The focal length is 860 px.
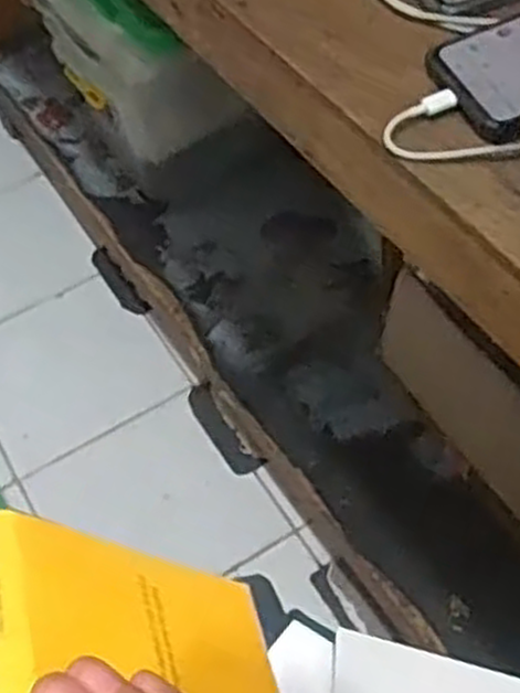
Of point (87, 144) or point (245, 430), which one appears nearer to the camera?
point (245, 430)

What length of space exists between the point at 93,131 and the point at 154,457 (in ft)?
1.940

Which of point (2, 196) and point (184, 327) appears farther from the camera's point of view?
point (2, 196)

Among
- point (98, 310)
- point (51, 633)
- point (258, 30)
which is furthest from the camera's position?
point (98, 310)

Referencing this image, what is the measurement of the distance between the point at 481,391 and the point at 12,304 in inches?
34.17

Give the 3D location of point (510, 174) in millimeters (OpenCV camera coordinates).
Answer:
(135, -92, 465)

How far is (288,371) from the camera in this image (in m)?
1.190

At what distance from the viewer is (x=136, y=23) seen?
1249 millimetres

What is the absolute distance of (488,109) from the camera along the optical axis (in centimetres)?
48.7

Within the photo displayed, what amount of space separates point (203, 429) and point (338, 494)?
0.941ft

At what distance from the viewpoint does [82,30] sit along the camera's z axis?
1.285m

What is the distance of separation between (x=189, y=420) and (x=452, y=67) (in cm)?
89.2

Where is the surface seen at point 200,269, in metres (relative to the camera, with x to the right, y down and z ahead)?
(-0.088, -0.113, 1.300)

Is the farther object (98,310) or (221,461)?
(98,310)

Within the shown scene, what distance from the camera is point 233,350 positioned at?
4.055 feet

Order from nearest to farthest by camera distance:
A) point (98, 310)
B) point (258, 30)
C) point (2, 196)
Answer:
point (258, 30) → point (98, 310) → point (2, 196)

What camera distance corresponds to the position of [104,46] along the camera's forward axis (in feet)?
4.204

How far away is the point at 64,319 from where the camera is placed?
147.7cm

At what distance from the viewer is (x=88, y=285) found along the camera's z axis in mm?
1526

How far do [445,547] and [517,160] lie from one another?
647mm

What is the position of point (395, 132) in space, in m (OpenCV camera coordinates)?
(0.077, -0.120, 0.492)

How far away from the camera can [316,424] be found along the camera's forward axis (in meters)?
1.149

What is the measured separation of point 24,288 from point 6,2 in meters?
0.504
